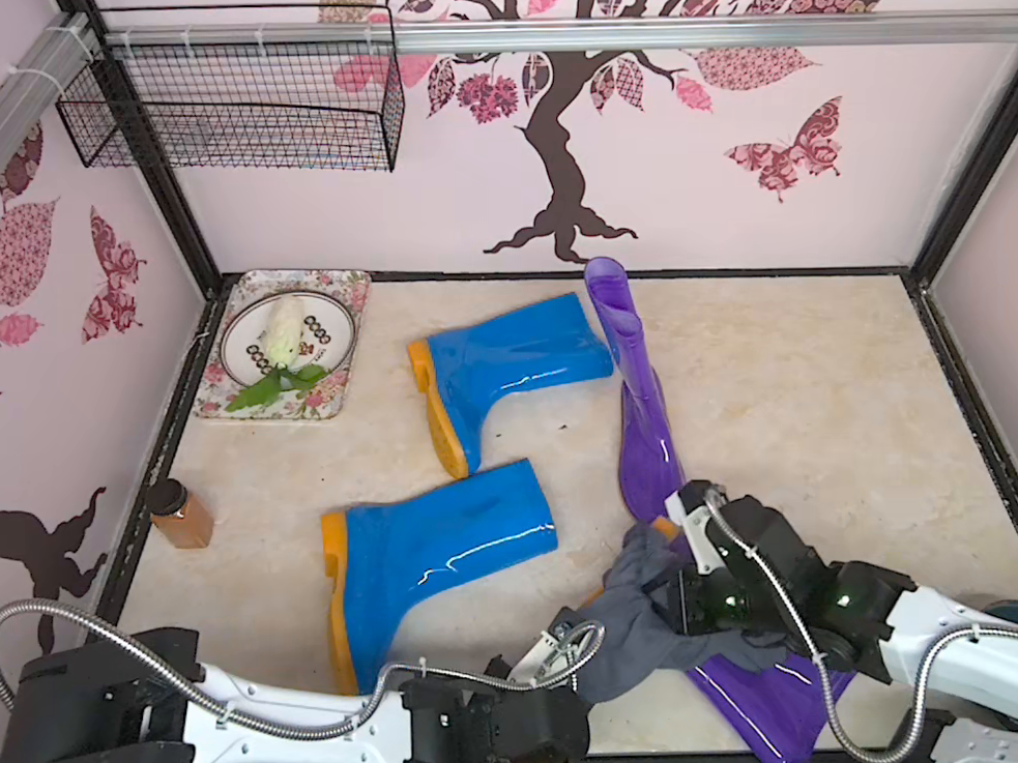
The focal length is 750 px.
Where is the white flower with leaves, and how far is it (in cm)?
(284, 321), 110.8 cm
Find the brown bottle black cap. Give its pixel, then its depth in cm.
(183, 519), 87.6 cm
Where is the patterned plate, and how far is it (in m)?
(327, 333), 1.145 m
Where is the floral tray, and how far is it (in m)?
(223, 388), 1.086 m
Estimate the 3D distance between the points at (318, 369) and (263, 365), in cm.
8.6
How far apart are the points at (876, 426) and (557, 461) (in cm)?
44.9
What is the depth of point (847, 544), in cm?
94.0
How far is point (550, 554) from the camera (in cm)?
91.9
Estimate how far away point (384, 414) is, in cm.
106.2
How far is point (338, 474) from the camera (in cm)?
100.2
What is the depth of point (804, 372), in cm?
111.3
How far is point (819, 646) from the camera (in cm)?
59.1
